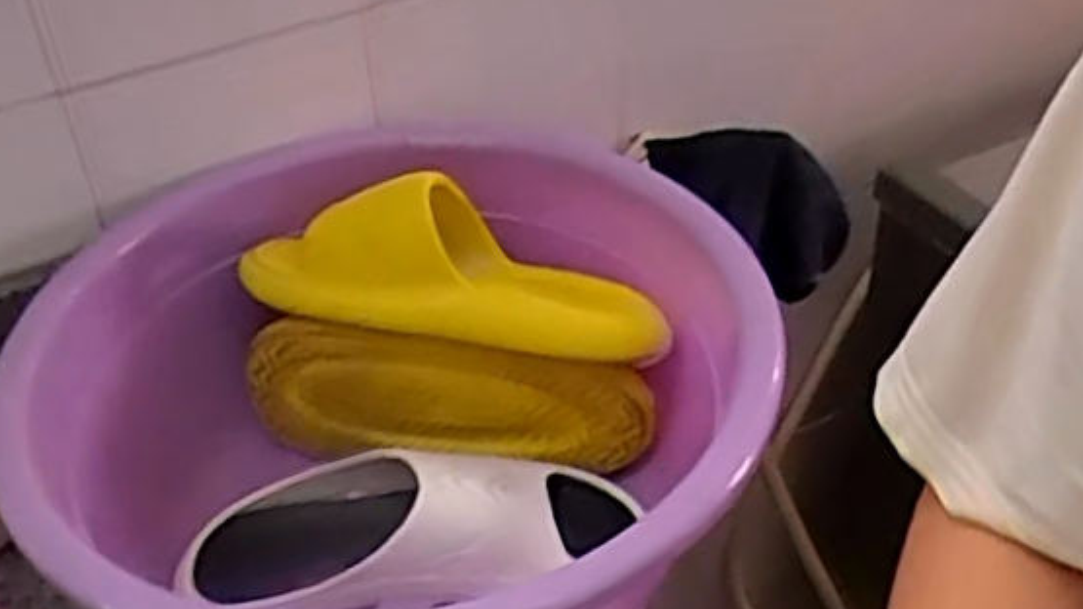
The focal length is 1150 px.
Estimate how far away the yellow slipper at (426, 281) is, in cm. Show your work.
Edges: (239, 259), (671, 328)
Physical span parallel to the image plane: about 27.4 cm
Span in pixels = sqrt((671 - 239)^2 + (328 - 259)^2) = 437 px
Depth = focal length * physical span / span in pixels = 1150 * 27.4 / 437 = 72.1 cm
